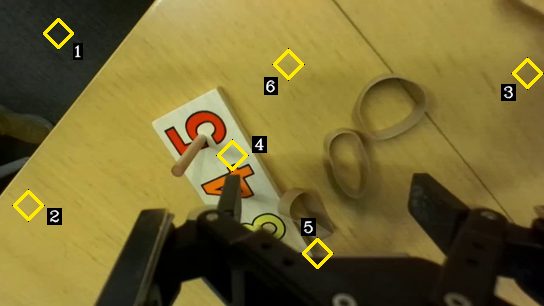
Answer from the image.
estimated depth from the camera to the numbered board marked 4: 21.6 centimetres
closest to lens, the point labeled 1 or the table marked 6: the table marked 6
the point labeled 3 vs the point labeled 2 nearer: the point labeled 3
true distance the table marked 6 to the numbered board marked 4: 7.2 centimetres
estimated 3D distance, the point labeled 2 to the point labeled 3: 37.7 centimetres
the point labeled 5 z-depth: 25.8 centimetres
